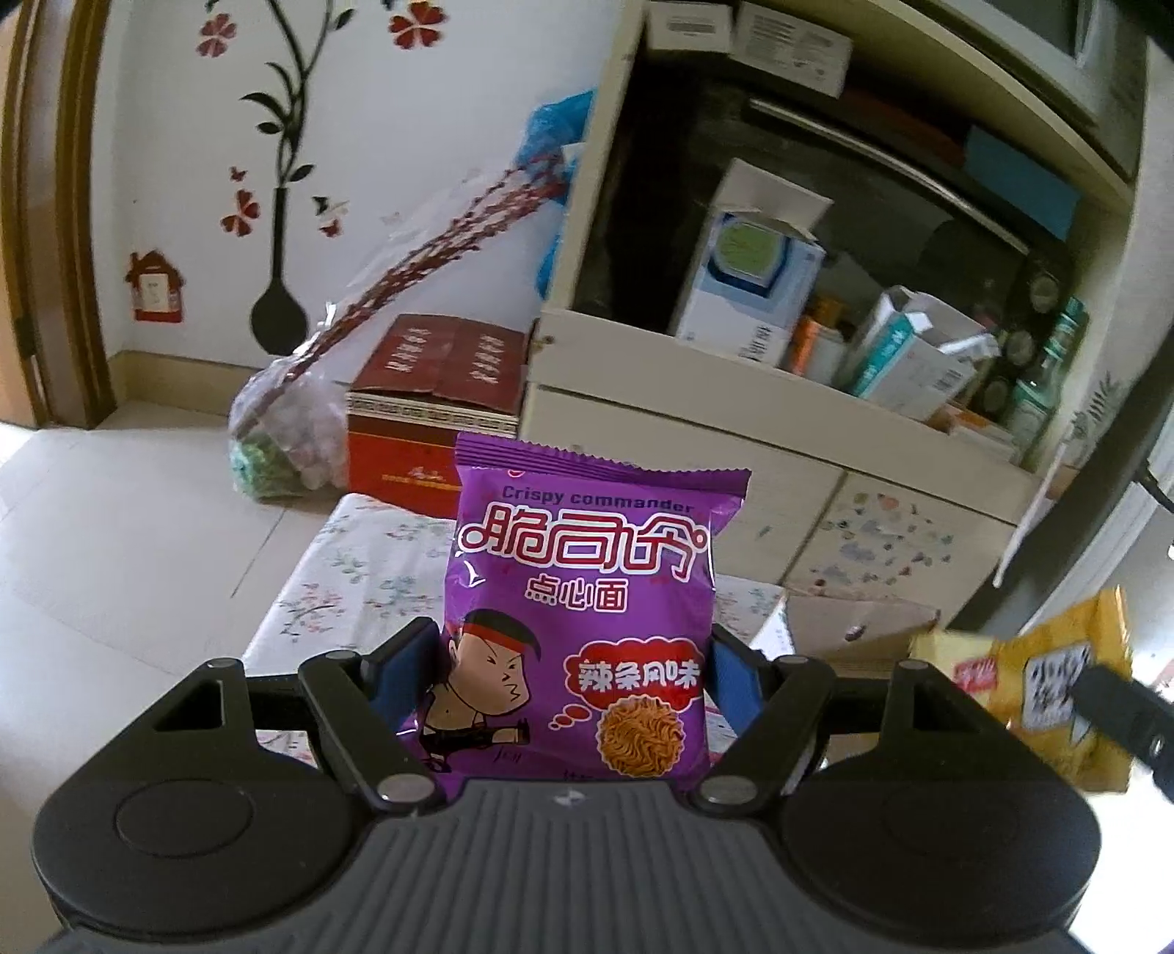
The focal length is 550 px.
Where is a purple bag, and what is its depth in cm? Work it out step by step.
Pixel: (580, 564)
Edges: (445, 610), (707, 648)
Span in pixels = sqrt((707 - 445)**2 + (648 - 610)**2) = 265 px
Actual span ~ 6.4 cm
Distance = focal length * actual span / span in pixels = 550 * 6.4 / 265 = 13.3 cm
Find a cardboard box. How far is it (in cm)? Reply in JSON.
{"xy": [756, 263], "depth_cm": 34.9}
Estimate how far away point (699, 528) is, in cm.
14.4
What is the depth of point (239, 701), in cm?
7.4
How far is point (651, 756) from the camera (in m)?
0.117
